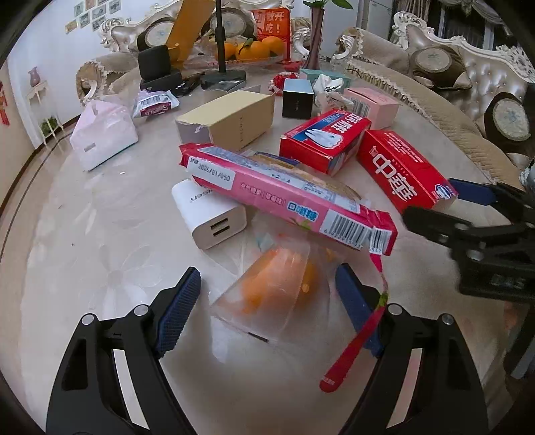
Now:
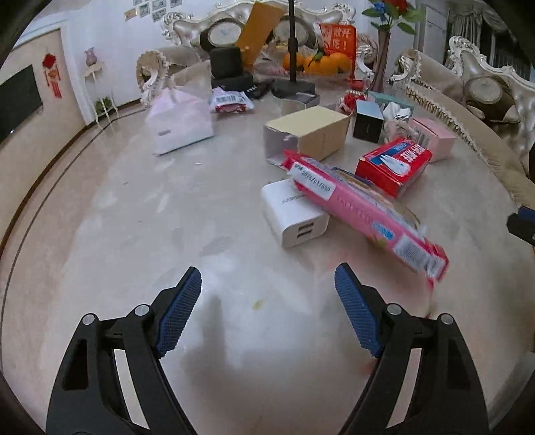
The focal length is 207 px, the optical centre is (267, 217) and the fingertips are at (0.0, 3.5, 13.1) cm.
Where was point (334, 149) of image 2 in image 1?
[258, 133]
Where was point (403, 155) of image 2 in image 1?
[334, 126]
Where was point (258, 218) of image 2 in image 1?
[179, 222]
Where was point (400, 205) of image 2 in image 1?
[332, 180]
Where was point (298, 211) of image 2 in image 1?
[209, 208]
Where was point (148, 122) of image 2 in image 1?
[73, 140]
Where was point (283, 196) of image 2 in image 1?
[192, 194]
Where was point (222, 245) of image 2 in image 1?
[145, 256]
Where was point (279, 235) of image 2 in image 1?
[192, 237]
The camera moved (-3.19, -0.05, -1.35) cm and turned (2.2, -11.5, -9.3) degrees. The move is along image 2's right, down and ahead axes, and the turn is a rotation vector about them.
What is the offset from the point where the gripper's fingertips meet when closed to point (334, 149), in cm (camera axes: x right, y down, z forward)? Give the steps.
In image 1: (258, 133)
Lens distortion: too large to triangulate
Depth by eye ≈ 23.1 cm
Right of the camera ≈ 8.1 cm
Down from the camera ≈ -8.3 cm
Offset = (right, down, depth) - fingertips = (8.1, -8.3, 23.1) - (0.0, 3.5, 13.1) = (8.1, -11.8, 10.0) cm
Would closing now pinch that exact spot? no
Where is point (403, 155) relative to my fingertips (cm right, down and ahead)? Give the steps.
In image 1: (334, 126)
Lens distortion: too large to triangulate
Depth by eye ≈ 17.2 cm
Right of the camera ≈ 14.1 cm
Down from the camera ≈ -6.4 cm
Offset = (right, down, depth) - fingertips = (14.1, -6.4, 17.2) - (0.0, 3.5, 13.1) = (14.1, -9.9, 4.1) cm
Would closing now pinch that exact spot? no
